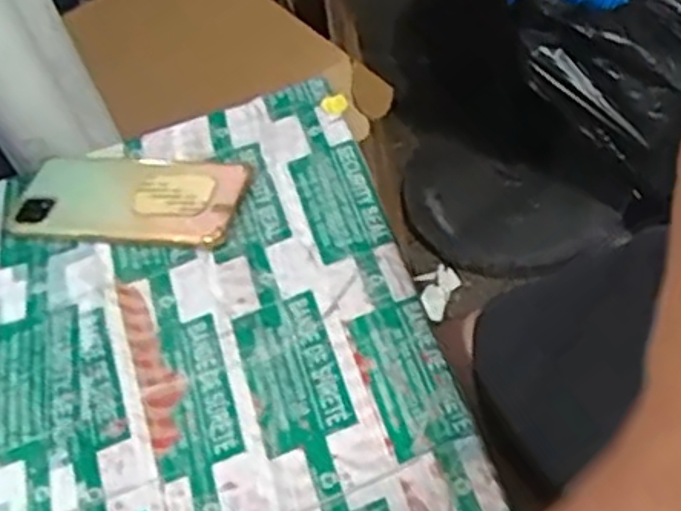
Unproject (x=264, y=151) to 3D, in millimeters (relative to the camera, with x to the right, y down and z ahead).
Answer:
(-53, -79, 705)

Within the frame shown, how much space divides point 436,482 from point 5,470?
0.253 m

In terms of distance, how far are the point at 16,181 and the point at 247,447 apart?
0.315 metres

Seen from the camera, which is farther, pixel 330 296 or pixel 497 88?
pixel 497 88

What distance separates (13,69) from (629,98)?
33.35 inches

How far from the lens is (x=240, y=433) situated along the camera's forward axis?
558mm

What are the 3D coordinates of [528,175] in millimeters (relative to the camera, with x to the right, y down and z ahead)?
(313, -133, 1478)

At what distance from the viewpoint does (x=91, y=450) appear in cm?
57.9

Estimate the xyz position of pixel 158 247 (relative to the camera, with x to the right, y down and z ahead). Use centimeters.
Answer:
(-12.0, -0.6, 66.5)

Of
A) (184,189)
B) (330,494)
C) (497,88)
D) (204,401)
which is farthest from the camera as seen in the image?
(497,88)

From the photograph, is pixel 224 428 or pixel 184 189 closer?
pixel 224 428

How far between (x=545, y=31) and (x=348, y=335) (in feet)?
2.905

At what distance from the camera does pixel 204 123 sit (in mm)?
735

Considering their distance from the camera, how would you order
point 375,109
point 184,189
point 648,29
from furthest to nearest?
point 648,29 → point 375,109 → point 184,189

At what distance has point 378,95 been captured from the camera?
1.038 m

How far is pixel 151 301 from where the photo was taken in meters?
0.650

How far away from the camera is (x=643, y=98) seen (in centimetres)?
131.0

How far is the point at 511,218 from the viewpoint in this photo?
4.733 ft

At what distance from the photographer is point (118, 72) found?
135.8cm

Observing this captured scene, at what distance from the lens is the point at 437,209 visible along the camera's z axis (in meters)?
1.513

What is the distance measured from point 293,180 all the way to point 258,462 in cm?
21.6

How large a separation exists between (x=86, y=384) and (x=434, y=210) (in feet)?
3.199

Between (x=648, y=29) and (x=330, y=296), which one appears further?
(x=648, y=29)
